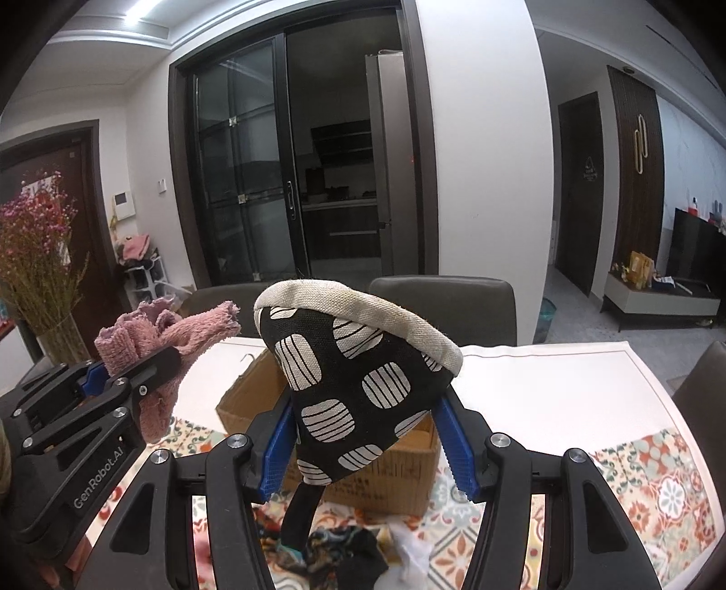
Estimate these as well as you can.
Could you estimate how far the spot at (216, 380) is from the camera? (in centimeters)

53.5 cm

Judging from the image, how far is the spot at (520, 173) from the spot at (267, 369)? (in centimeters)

130.5 cm

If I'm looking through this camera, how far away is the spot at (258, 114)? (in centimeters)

118.1 cm

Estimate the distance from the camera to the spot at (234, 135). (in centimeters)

125.7 cm

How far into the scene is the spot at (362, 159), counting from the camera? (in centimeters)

313.1 cm

